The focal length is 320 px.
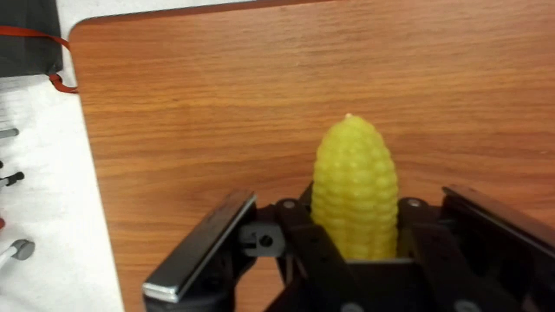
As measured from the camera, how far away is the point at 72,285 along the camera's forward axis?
1.215 m

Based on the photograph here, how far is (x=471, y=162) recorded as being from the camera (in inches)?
8.86

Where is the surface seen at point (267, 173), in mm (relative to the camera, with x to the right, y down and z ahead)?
(-7, 12, 224)

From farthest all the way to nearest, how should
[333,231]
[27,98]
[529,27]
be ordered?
[27,98]
[529,27]
[333,231]

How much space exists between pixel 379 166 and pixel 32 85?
1222 millimetres

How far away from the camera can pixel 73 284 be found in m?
1.213

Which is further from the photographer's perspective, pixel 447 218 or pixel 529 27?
pixel 529 27

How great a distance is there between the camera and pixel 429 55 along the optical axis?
20.9cm

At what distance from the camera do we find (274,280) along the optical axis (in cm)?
11.6

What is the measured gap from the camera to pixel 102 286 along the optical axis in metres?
1.203

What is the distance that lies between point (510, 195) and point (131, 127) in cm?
27.7

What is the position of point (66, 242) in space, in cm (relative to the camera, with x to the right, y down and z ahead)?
(-76.4, 31.1, 115.2)

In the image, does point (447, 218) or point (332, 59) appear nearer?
point (447, 218)

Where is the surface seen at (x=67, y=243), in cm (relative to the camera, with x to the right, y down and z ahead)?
(-75.8, 31.7, 115.3)

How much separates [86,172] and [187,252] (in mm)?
1156

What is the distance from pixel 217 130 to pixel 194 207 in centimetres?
6.4

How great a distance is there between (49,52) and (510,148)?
111.3cm

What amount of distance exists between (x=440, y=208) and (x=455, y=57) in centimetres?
13.2

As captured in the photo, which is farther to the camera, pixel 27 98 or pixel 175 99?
pixel 27 98

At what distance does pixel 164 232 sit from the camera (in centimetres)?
25.0

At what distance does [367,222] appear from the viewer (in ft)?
0.382

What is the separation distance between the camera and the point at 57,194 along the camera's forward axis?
3.621ft

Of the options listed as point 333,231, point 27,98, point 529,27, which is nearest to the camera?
point 333,231
